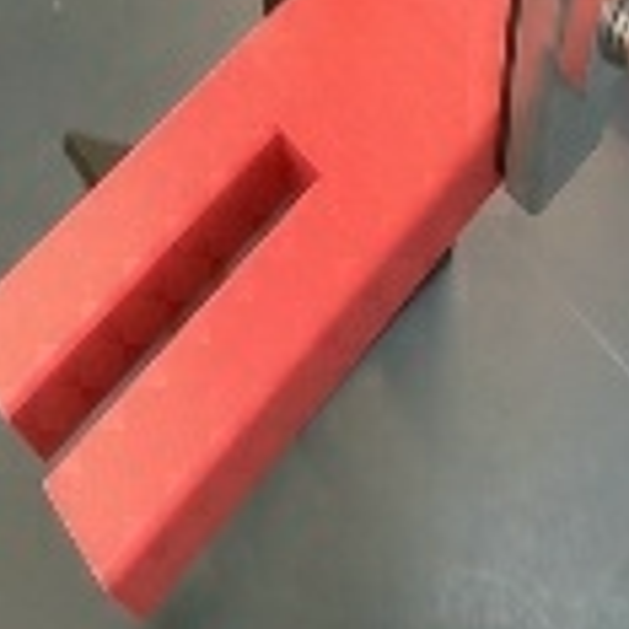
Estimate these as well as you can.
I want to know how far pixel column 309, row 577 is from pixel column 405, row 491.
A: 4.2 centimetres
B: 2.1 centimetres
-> A
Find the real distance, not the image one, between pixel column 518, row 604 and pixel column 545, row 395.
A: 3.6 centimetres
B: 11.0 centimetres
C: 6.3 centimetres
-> C
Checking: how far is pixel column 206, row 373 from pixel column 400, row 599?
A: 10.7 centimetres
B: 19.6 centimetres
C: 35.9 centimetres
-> B
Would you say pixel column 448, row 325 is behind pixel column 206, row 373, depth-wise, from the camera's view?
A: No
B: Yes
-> B
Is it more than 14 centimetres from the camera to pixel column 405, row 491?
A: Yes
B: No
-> A
